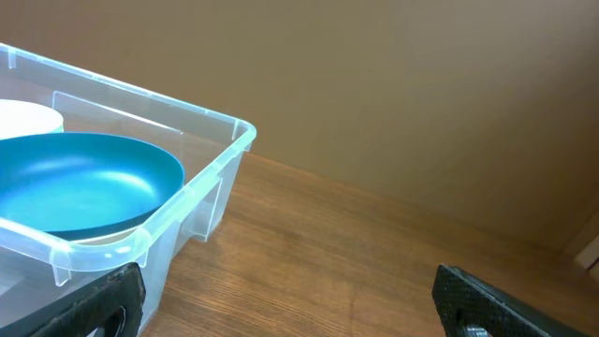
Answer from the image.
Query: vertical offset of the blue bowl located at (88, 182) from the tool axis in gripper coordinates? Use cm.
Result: It's 10 centimetres down.
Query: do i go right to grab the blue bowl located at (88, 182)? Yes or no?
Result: No.
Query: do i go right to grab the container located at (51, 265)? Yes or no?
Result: No.
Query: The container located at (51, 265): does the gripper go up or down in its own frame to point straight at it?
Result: Shift down.
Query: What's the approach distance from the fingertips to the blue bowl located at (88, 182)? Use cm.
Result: Still 26 centimetres.
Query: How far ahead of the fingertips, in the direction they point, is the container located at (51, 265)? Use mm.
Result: 51 millimetres ahead.
